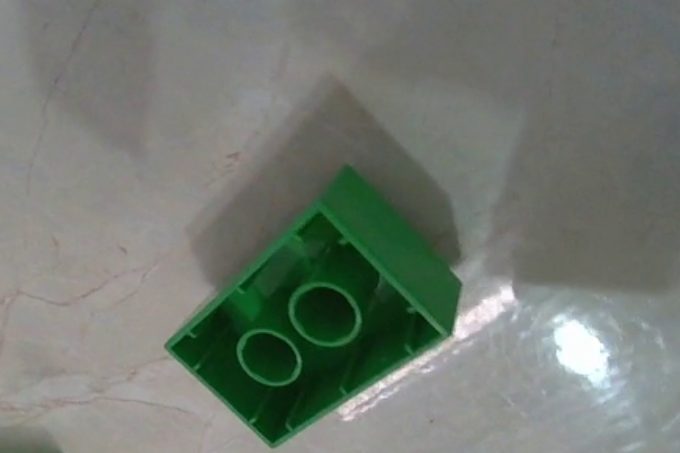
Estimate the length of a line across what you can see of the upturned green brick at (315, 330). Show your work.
True span ≈ 5.1 cm
Opposite edges: (234, 410), (415, 233)
Apparent span = √((415 - 234)² + (410 - 233)²) = 253 px
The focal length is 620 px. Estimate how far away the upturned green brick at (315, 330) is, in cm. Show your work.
Distance from the camera = focal length · true span / apparent span = 620 · 5.1 / 253 = 12.5 cm
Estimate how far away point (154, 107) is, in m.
0.125
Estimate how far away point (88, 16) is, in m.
0.120
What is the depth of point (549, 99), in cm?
10.0
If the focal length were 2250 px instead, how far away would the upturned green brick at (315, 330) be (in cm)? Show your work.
Distance from the camera = focal length · true span / apparent span = 2250 · 5.1 / 253 = 45.4 cm
